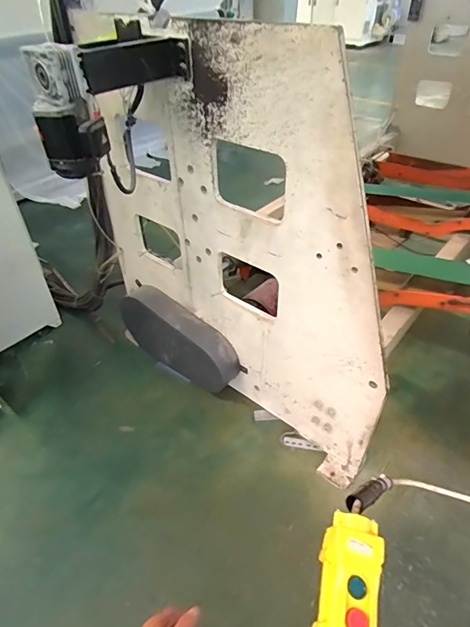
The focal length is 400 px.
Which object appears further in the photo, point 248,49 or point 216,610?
point 216,610

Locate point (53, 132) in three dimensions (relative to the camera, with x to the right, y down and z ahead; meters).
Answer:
(-0.542, -0.540, 1.196)

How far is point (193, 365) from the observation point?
2.07 m

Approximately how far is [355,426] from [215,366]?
718 mm

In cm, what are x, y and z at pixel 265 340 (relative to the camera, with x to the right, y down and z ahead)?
(13.4, 12.0, 174.8)

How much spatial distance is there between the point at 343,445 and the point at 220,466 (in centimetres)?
59.4

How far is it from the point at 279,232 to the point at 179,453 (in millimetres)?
1221

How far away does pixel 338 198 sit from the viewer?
1118 millimetres

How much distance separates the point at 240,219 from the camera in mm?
1478

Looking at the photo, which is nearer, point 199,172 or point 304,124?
point 304,124

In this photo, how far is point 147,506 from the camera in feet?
6.01

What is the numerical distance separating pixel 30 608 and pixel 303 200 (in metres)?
1.86

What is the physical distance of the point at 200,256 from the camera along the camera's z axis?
1759 mm

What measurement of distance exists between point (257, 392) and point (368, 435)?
0.59 meters

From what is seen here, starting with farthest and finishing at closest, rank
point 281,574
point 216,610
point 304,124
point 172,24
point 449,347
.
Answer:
point 449,347 → point 281,574 → point 216,610 → point 172,24 → point 304,124

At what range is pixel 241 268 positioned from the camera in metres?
2.76

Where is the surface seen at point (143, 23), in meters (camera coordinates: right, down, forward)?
(-0.300, -0.956, 1.322)

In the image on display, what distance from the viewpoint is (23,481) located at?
189.4 cm

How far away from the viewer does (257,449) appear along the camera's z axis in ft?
6.47

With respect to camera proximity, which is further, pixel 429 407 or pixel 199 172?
pixel 429 407

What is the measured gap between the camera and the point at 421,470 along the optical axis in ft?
6.20

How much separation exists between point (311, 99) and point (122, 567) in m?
1.89

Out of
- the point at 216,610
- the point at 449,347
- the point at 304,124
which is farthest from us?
the point at 449,347
